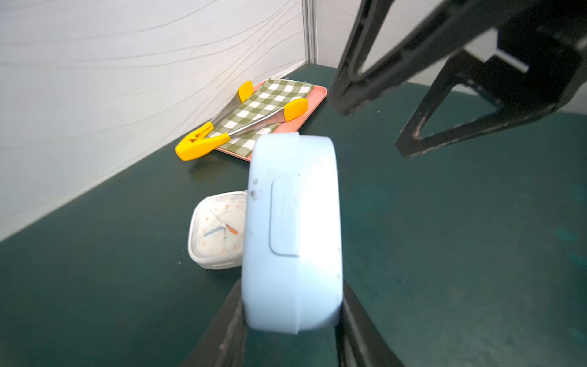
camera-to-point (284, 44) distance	65.3 cm
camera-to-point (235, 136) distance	43.4 cm
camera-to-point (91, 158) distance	40.2 cm
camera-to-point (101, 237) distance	33.2 cm
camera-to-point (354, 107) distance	9.5 cm
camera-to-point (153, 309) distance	24.8 cm
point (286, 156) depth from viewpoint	9.0 cm
